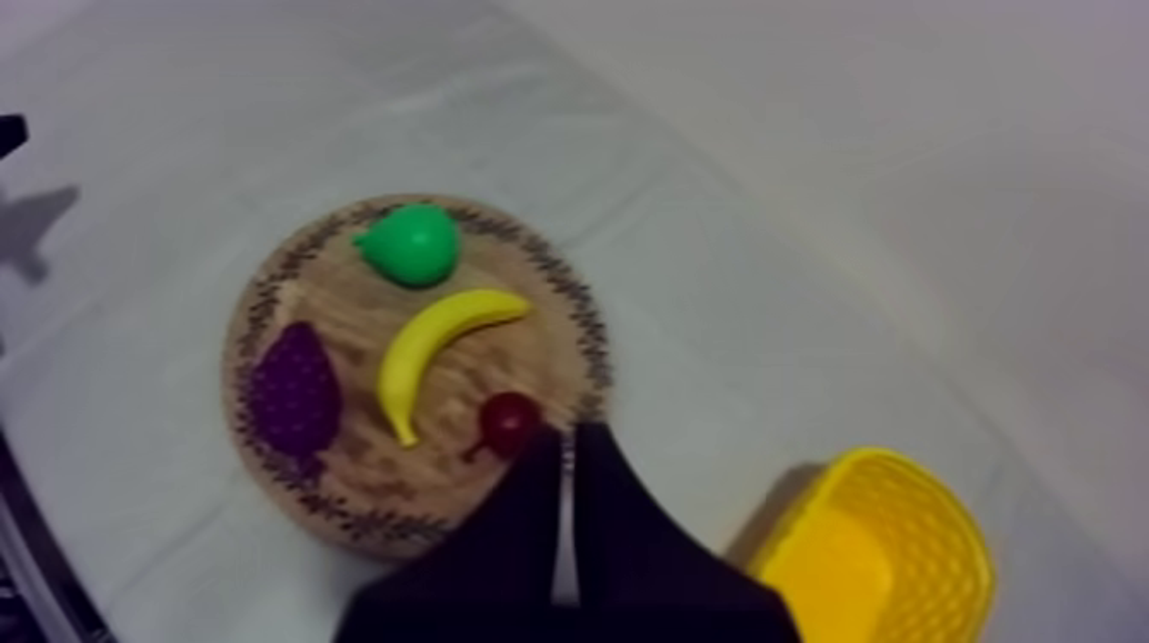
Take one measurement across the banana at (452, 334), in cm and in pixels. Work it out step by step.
Physical size ≈ 12.5 cm
Endpoints: (385, 414), (491, 289)
Apparent size = √((491 − 385)² + (414 − 289)²) = 164 px
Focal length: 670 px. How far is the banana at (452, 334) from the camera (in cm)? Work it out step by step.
Distance from the camera = focal length × physical size / apparent size = 670 × 12.5 / 164 = 51.1 cm
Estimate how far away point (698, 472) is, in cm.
51.2
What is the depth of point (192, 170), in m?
0.53
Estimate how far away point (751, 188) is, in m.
0.65
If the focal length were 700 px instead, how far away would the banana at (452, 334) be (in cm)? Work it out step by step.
Distance from the camera = focal length × physical size / apparent size = 700 × 12.5 / 164 = 53.4 cm
